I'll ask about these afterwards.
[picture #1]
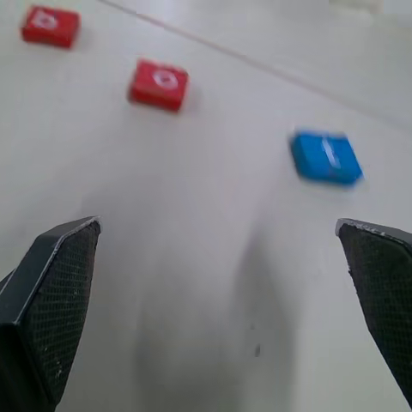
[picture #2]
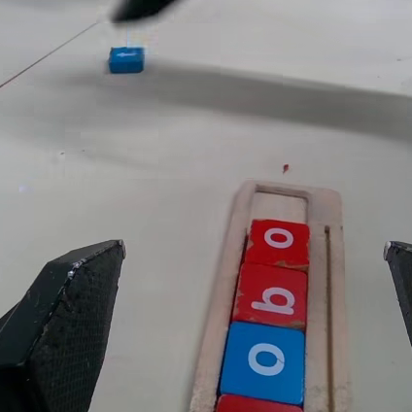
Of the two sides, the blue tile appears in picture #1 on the right.
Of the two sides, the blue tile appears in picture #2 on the left.
